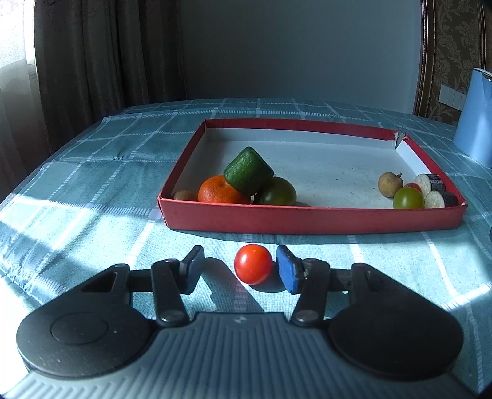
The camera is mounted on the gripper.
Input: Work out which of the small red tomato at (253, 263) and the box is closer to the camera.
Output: The small red tomato
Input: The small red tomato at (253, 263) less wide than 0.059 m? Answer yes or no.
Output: Yes
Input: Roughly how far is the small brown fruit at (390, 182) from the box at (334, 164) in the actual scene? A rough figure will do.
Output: 0.08 m
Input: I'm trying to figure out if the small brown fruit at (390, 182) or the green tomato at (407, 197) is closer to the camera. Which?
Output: The green tomato
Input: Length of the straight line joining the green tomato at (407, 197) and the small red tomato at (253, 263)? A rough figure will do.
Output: 0.16 m
